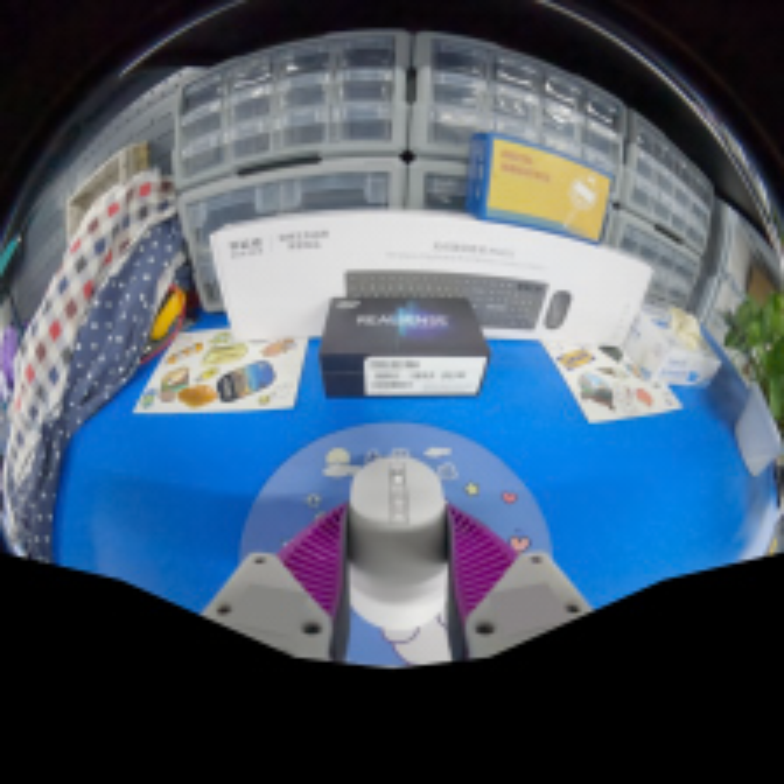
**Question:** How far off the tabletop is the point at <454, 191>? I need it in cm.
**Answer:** It's 15.9 cm up.

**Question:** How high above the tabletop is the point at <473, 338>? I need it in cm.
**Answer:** Its height is 5.3 cm.

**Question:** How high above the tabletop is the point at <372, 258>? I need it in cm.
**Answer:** It's 9.6 cm up.

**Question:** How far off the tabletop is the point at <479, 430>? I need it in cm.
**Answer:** Its height is 0.0 cm.

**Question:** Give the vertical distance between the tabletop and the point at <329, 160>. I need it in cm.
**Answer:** It's 19.4 cm up.

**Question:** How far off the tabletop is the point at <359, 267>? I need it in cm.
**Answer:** It's 8.6 cm up.

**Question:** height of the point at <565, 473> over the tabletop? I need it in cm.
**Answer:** It's 0.0 cm up.

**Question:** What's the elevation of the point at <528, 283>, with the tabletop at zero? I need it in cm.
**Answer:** It's 7.9 cm up.

